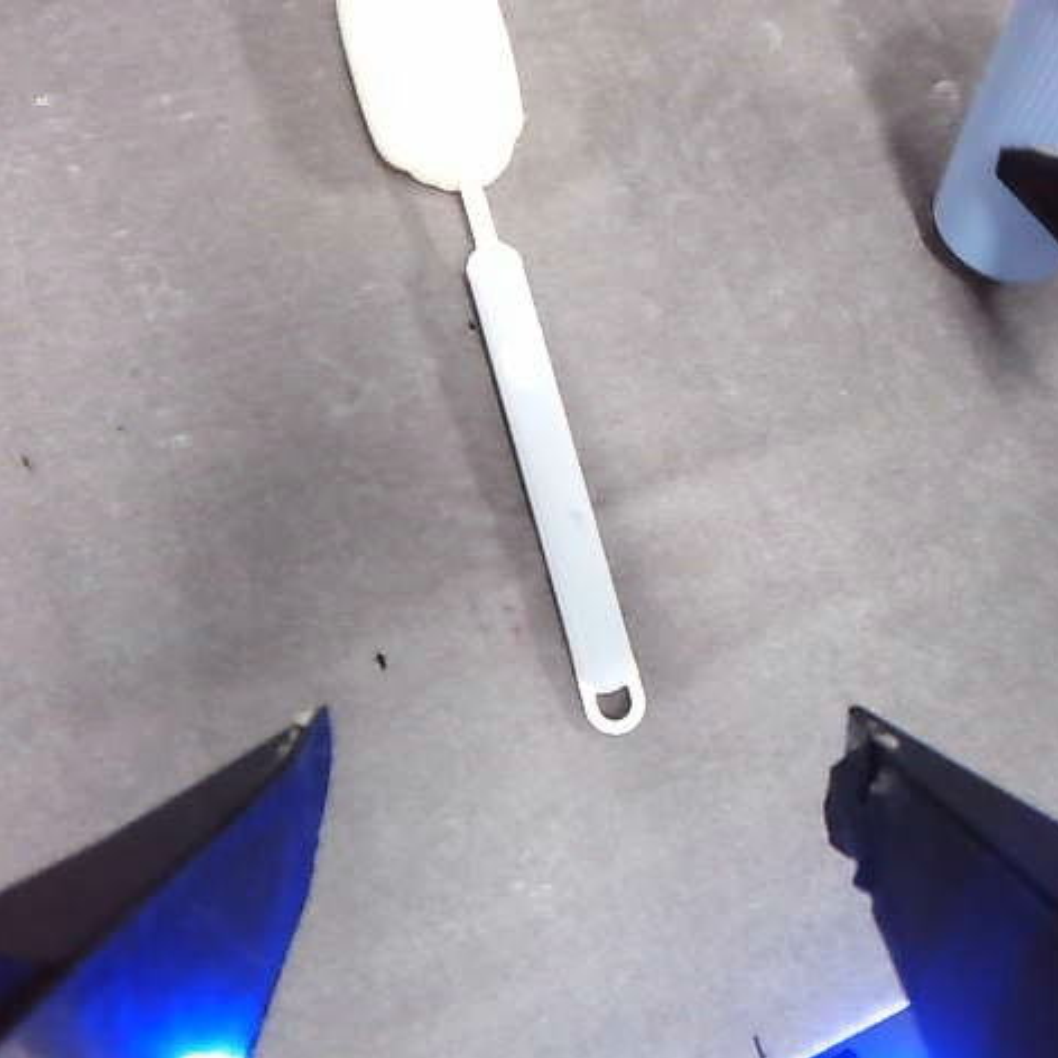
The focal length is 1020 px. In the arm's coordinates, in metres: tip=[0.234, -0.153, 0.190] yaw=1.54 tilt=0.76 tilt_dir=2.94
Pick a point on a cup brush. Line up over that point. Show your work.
Cup brush: pixel (536, 449)
Going straight down, the gripper lands at: (491, 861)
Offset right in the image: about 0.010 m
Offset up in the image: about 0.126 m
Image right, in the arm's axes = (cos(yaw), sin(yaw)) = (cos(1.54), sin(1.54)) = (0.031, 1.000)
Image up, in the arm's axes = (-sin(yaw), cos(yaw)) = (-1.000, 0.031)
Move = offset right * image right + offset up * image up = 0.010 * (0.031, 1.000) + 0.126 * (-1.000, 0.031) = (-0.126, 0.014) m
Target = tip + move = (0.234, -0.153) + (-0.126, 0.014) = (0.108, -0.139) m
Distance to move = sqrt((-0.126)^2 + 0.014^2) = 0.127 m
Lined up already (within 0.02 m)? 0.127 >= 0.02, so no
